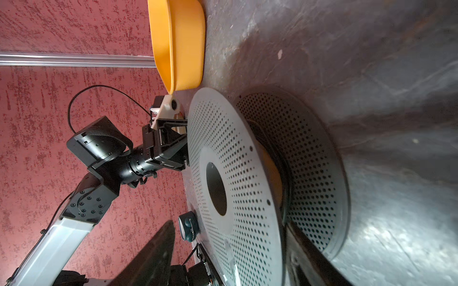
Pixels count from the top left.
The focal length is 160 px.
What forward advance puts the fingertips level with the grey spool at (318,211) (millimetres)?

about 34 millimetres

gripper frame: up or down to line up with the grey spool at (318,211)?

down

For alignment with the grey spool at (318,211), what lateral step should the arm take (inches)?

right 3.2 inches

